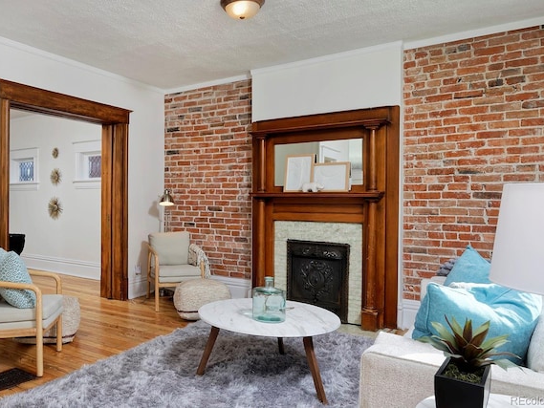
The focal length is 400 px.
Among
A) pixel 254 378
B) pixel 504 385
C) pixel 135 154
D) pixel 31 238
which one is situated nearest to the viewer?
pixel 504 385

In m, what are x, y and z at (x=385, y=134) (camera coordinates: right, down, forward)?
(1.04, -0.64, 3.69)

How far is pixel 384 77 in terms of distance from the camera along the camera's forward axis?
3702mm

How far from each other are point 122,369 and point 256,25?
2755 millimetres

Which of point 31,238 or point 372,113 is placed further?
point 31,238

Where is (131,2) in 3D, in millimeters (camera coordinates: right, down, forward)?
(-999, -1433, 2838)

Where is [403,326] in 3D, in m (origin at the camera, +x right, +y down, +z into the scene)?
(1.20, 1.12, 3.70)

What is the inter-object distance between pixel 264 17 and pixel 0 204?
2768 mm

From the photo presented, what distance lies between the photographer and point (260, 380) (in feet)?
8.34

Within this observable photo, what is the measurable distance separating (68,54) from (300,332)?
11.4 feet

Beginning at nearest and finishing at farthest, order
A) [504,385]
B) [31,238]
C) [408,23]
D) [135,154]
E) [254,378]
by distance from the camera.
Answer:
[504,385] → [254,378] → [408,23] → [135,154] → [31,238]

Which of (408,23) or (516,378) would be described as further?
(408,23)

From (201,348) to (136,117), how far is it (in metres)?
3.00

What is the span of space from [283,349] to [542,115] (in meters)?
2.70

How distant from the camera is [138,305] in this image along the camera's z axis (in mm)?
4459

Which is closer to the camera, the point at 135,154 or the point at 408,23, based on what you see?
the point at 408,23

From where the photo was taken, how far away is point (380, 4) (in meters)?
2.90

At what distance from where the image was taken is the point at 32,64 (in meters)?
3.73

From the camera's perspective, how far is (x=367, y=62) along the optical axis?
3.78 metres

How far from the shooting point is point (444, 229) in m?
3.53

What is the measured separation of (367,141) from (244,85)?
5.49 feet

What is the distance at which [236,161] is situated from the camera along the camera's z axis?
4684 mm

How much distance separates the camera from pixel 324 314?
2.72 metres
